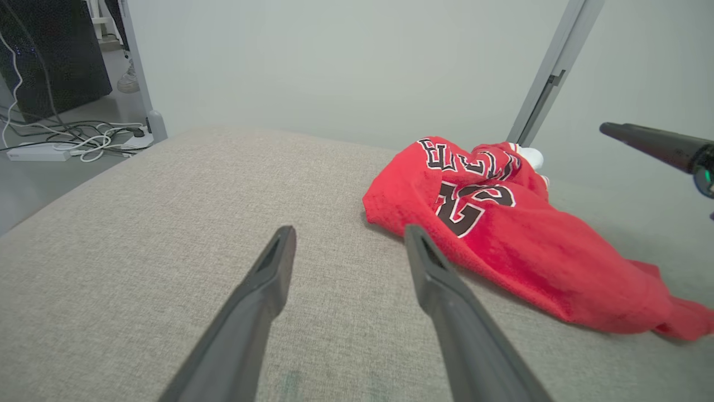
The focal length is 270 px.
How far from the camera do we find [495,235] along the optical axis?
0.225 m

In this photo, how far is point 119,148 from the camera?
1.044m

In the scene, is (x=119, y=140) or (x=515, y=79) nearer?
(x=515, y=79)

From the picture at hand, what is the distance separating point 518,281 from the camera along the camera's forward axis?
21.1cm

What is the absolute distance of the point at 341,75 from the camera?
2.128 feet

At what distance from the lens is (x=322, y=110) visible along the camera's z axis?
0.702 m

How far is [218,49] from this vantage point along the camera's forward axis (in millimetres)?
645

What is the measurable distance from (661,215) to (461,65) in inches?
17.51

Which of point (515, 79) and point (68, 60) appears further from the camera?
point (68, 60)

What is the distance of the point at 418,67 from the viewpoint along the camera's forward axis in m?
0.621

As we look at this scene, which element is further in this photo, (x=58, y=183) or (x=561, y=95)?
(x=58, y=183)

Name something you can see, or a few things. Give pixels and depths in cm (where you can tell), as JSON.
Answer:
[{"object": "jersey", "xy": [502, 235], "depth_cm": 22.3}, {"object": "dark cabinet", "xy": [51, 56]}]

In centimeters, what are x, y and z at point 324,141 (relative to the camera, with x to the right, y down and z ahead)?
(-5.0, -8.7, 43.4)

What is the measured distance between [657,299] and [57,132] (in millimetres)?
1670

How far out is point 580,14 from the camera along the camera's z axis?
536 millimetres

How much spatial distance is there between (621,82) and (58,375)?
94.7 centimetres

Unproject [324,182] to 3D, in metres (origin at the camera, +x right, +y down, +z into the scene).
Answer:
(-0.036, -0.017, 0.316)

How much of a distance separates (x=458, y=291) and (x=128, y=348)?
0.192m
